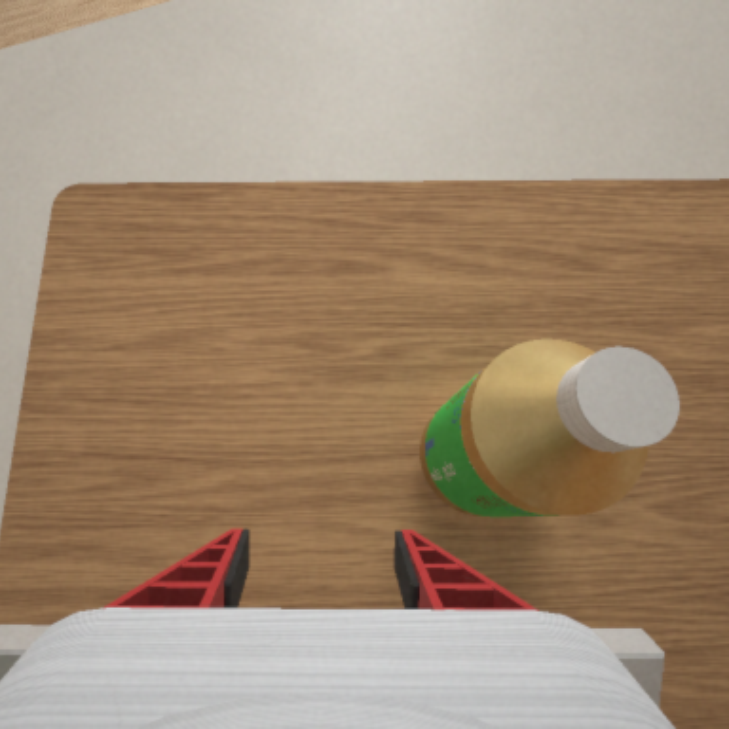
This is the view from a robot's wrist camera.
In this picture, the bottle is left of the gripper or right?
Right
If we only count the gripper's forward direction, how far is the bottle from the fingertips (metres)?
0.050 m
how far forward along the approach axis is point (450, 257) relative to the finger tips
(Unit: metres)
0.216 m
What vertical offset, in the gripper frame, lies between the bottle and the gripper's approach axis (metres)?
Up: 0.014 m
